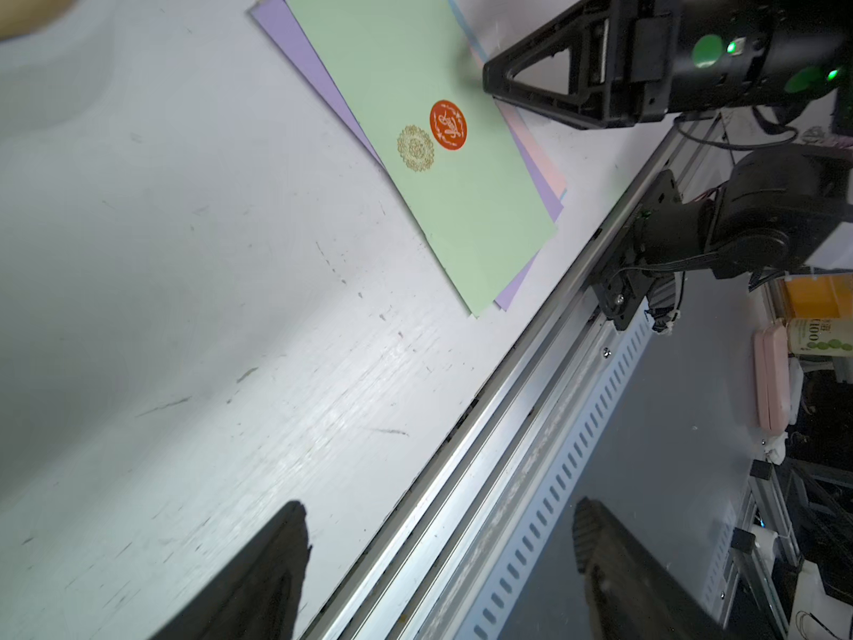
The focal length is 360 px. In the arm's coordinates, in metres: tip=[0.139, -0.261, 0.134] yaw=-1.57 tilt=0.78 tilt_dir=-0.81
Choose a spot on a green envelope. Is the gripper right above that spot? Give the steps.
Green envelope: at (443, 183)
Where the gripper would land: (317, 421)
Gap right in the picture: about 0.081 m
Gap up in the picture: about 0.142 m
Picture right, in the arm's axes = (cos(yaw), sin(yaw)) = (cos(-1.57), sin(-1.57)) = (0.001, -1.000)
Picture up, in the arm's axes = (-sin(yaw), cos(yaw)) = (1.000, 0.001)
Move = gap right * picture right + gap up * picture up = 0.081 * (0.001, -1.000) + 0.142 * (1.000, 0.001) = (0.142, -0.081) m
New position = tip + move = (0.139, -0.261) + (0.142, -0.081) = (0.281, -0.342) m
Distance to move = sqrt(0.142^2 + (-0.081)^2) = 0.163 m
Lined up (within 0.02 m)? 0.163 >= 0.02, so no
